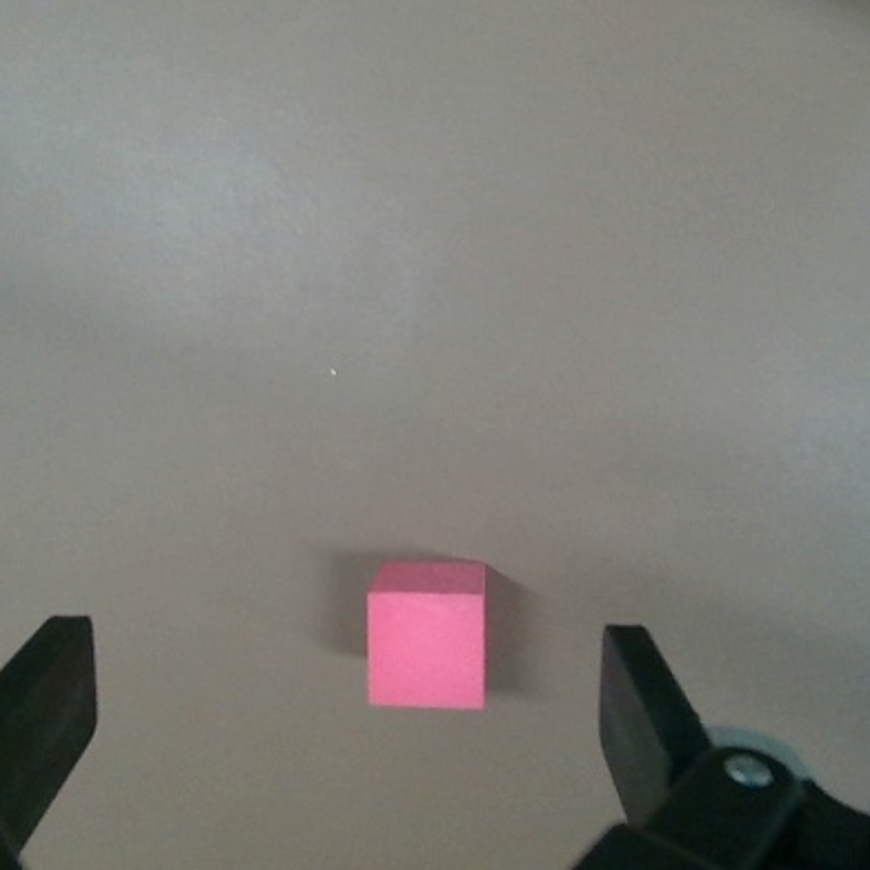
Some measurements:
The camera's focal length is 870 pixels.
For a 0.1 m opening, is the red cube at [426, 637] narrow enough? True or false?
true
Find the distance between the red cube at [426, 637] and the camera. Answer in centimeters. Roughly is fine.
44 cm
